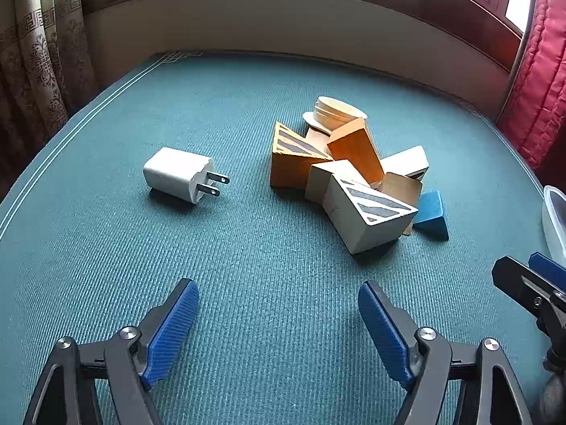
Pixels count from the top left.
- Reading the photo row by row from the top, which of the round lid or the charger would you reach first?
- the round lid
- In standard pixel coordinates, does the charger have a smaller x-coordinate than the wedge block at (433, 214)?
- yes
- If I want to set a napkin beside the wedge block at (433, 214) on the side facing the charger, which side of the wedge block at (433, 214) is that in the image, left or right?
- left
